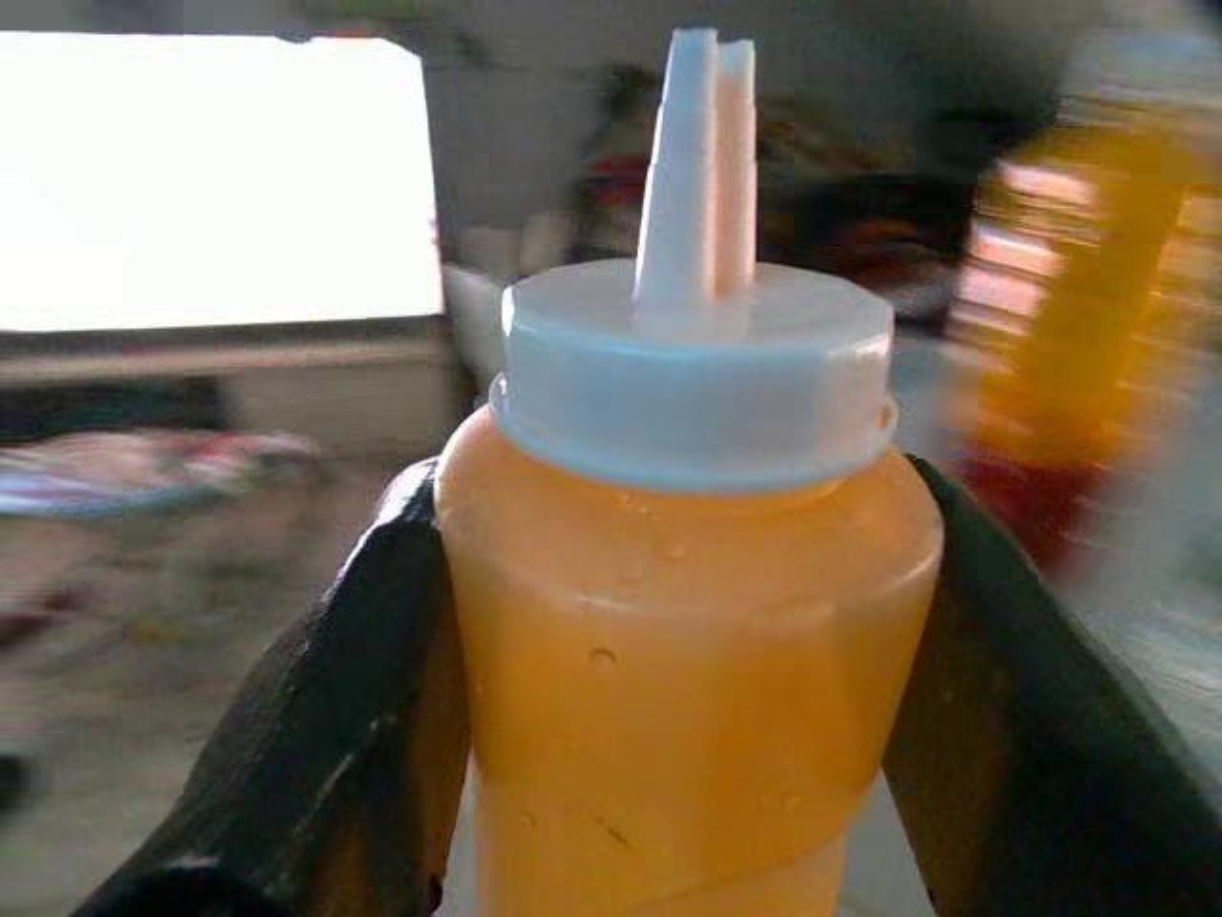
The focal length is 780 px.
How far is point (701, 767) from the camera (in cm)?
6.6
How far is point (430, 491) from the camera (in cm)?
7.6
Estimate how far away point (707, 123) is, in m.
0.061
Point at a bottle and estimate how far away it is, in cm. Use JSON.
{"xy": [694, 539], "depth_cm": 6.2}
